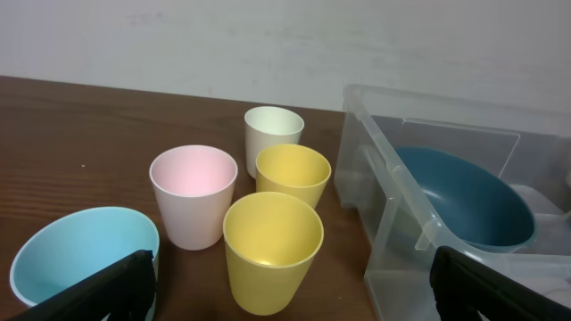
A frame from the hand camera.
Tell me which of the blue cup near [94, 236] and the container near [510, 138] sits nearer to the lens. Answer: blue cup
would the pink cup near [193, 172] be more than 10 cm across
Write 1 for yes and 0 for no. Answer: 0
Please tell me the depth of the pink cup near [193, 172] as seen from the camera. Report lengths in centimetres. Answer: 29.5
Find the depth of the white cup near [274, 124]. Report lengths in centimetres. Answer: 39.0
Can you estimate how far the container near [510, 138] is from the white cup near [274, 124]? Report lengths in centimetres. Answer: 35.0
